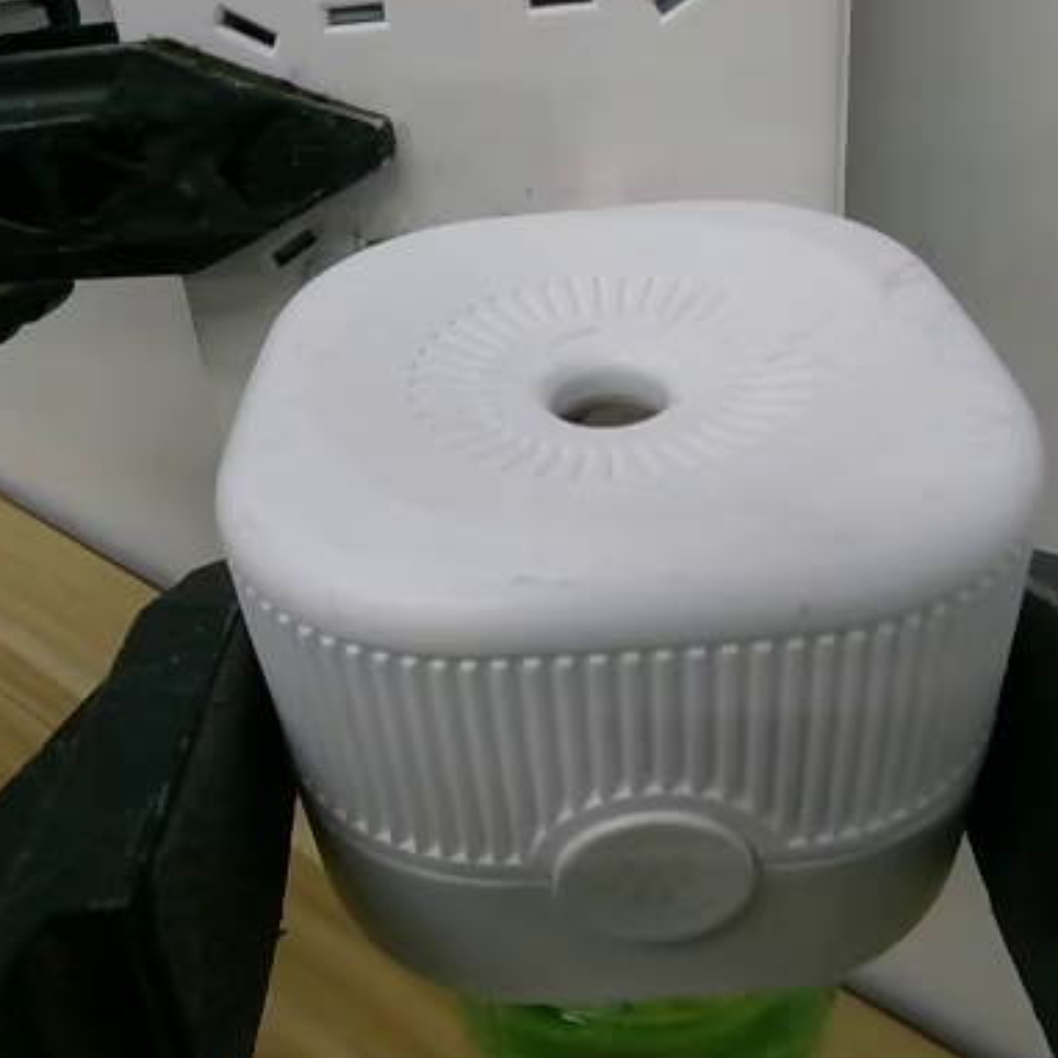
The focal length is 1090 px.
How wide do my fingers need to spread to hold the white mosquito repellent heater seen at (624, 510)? about 0.050 metres
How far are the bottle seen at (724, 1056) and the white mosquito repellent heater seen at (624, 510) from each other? about 0.054 metres
